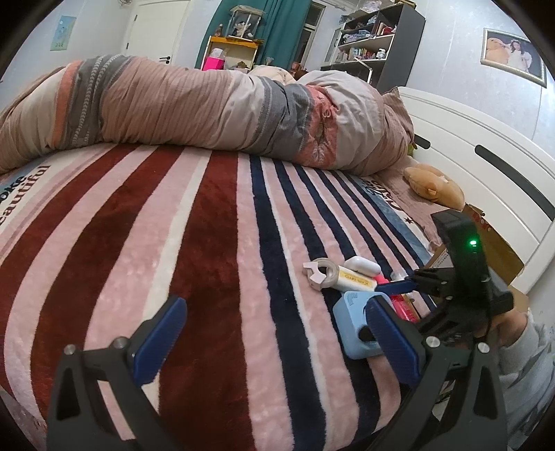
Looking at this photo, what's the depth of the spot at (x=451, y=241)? 14.6 centimetres
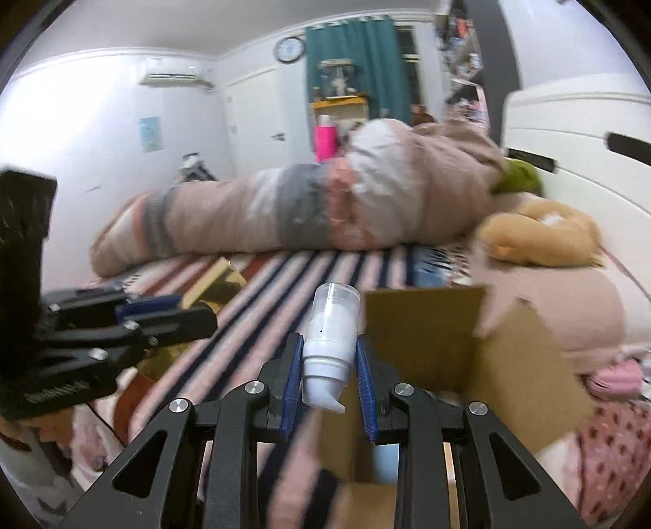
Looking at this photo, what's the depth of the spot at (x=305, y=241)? 71.1 centimetres
